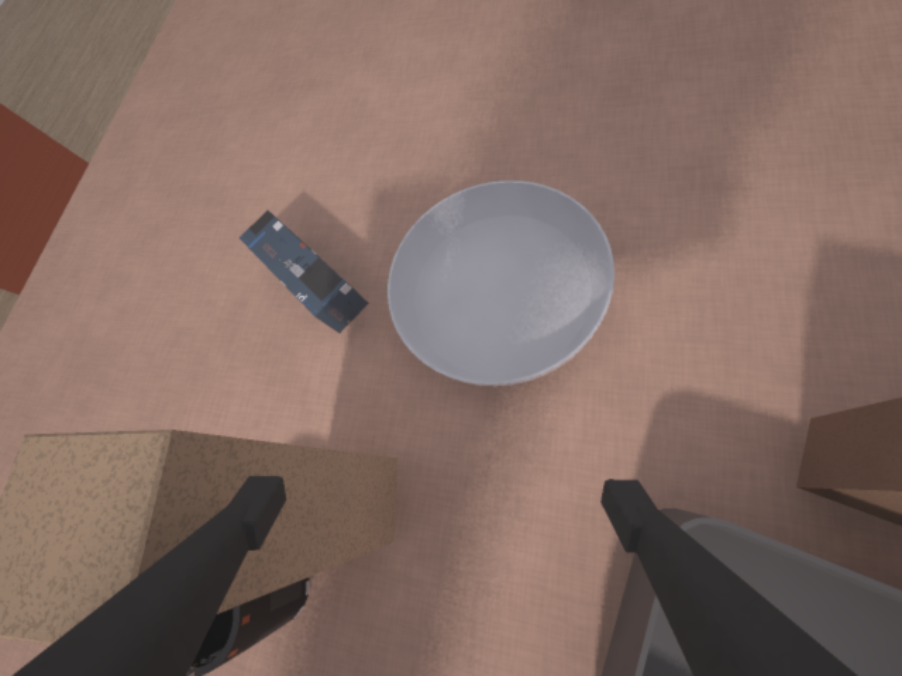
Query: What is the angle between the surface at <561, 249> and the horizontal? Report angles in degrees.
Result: 0
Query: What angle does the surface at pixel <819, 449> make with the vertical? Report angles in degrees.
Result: 0
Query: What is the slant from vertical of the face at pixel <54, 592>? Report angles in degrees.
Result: 90
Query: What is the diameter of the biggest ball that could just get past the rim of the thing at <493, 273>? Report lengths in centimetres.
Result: 12.0
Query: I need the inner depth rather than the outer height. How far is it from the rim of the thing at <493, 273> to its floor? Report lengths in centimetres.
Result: 2.1
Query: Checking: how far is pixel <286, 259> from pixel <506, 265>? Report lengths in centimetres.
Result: 13.6
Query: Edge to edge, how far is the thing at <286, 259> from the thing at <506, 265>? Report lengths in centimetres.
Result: 2.3
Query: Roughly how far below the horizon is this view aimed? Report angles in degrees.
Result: 66
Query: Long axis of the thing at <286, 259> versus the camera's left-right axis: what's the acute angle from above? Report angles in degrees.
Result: 44
